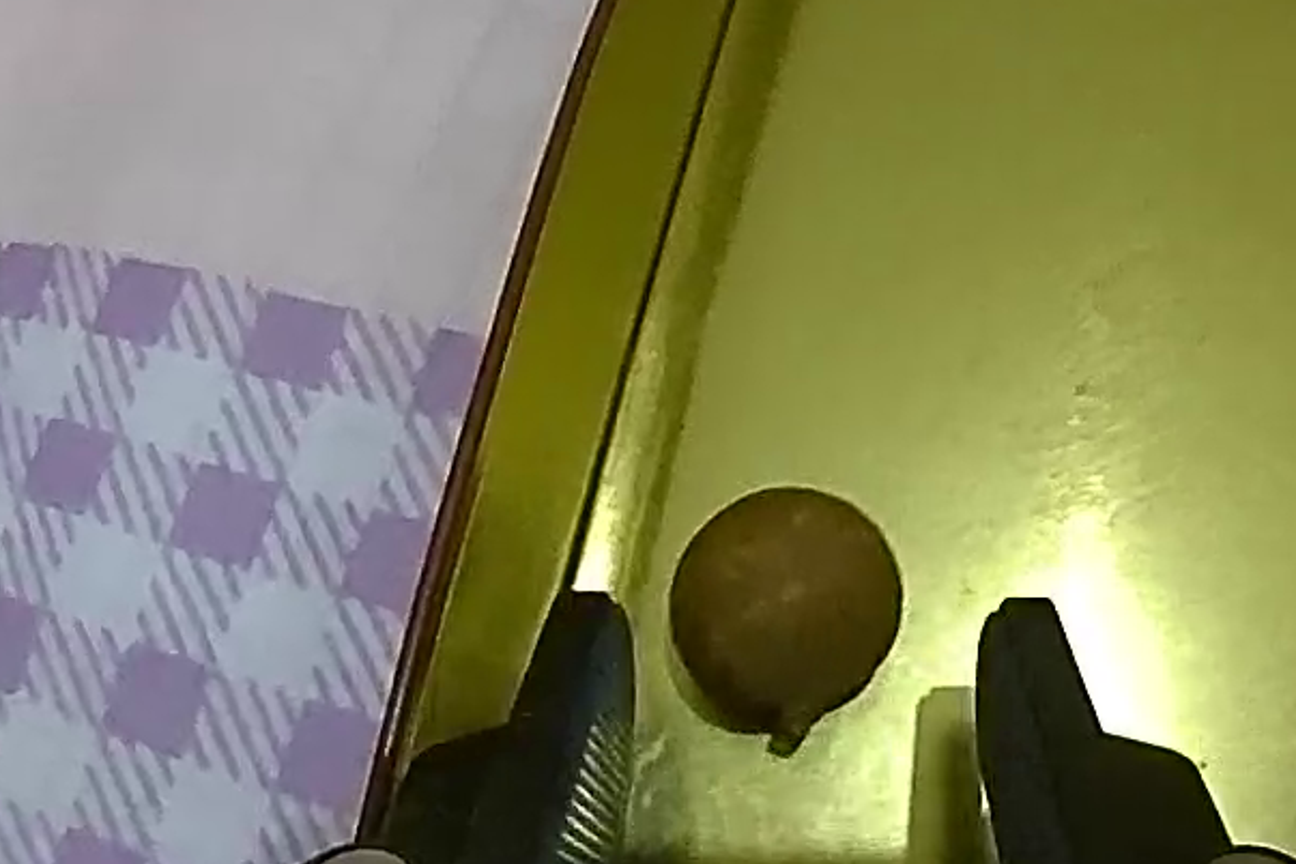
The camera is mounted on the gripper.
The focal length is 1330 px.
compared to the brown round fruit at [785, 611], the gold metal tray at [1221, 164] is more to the right in this shot.
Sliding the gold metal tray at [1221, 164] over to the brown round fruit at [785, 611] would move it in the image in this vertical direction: down.
